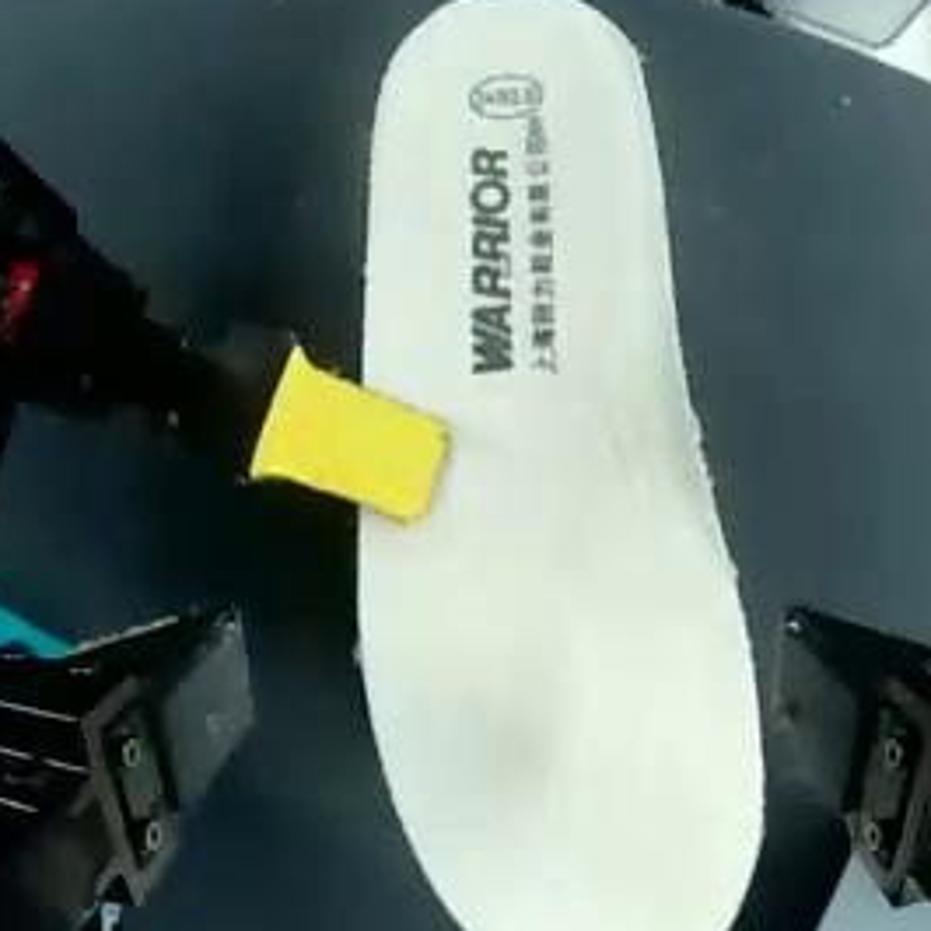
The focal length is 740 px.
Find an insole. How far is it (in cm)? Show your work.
Location: (561, 687)
Edges: (360, 529), (701, 465)
Size in the image = sqrt((701 - 360)^2 + (529 - 465)^2) = 347 px
Physical size ≈ 7.3 cm
Depth = focal length * physical size / size in the image = 740 * 7.3 / 347 = 15.6 cm
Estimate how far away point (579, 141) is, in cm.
16.1
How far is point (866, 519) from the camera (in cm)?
31.3
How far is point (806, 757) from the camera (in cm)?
9.0
